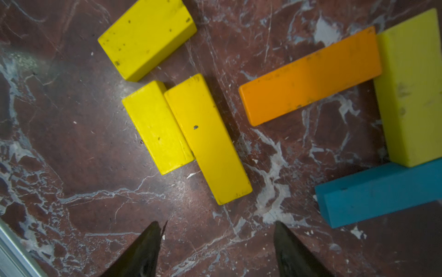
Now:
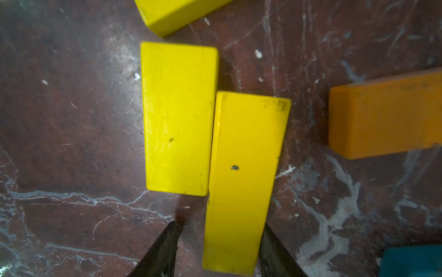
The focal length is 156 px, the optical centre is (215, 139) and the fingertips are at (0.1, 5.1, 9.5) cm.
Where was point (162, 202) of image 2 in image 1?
[156, 185]
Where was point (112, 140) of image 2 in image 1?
[118, 149]
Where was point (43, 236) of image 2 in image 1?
[82, 228]
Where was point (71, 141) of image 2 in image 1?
[94, 155]
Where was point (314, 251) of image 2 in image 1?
[267, 200]
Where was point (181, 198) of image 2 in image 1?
[167, 179]
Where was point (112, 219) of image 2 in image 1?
[126, 205]
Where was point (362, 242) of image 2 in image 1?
[298, 185]
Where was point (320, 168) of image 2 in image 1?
[250, 138]
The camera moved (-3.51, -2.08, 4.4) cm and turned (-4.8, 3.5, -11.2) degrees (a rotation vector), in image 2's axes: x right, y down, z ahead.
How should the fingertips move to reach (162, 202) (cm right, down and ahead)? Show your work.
Same point in image 1: (156, 185)
Lens distortion: small
Without the rotation = (156, 185) rotated by (4.8, -3.5, 11.2) degrees = (139, 159)
Parallax in y = 159 - 202 = -43 px
Pixels from centre = 159 - 139 = 20 px
Depth = (focal length × move down - pixels from centre × move ahead) / parallax = (156 × (-2.08) - 20 × 4.4) / (-43) = (-324.48 - 88) / (-43) = -412.48 / (-43) = 9.6 cm
Right of the camera ≈ -3.2 cm
Down from the camera ≈ 3.6 cm
From the fingertips = (right, down, depth) - fingertips = (-3.2, 3.6, 9.6) - (0.1, 5.1, 9.5) = (-3.3, -1.5, 0.1) cm
If I closed now, would that point be between the fingertips? maybe
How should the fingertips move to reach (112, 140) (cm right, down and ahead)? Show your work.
Same point in image 1: (118, 149)
Lens distortion: small
Without the rotation = (118, 149) rotated by (4.8, -3.5, 11.2) degrees = (105, 115)
Parallax in y = 115 - 140 = -25 px
Pixels from centre = 115 - 139 = -24 px
Depth = (focal length × move down - pixels from centre × move ahead) / parallax = (156 × (-2.08) - (-24) × 4.4) / (-25) = (-324.48 - (-105.6)) / (-25) = -218.88 / (-25) = 8.8 cm
Right of the camera = (x - centre x) × depth / focal length = (112 - 215) × 8.8 / 156 = -5.8 cm
Down from the camera = (y - centre y) × depth / focal length = (140 - 139) × 8.8 / 156 = 0.1 cm
From the fingertips = (right, down, depth) - fingertips = (-5.8, 0.1, 8.8) - (0.1, 5.1, 9.5) = (-5.9, -5.0, -0.7) cm
If I closed now, would that point be between the fingertips? no
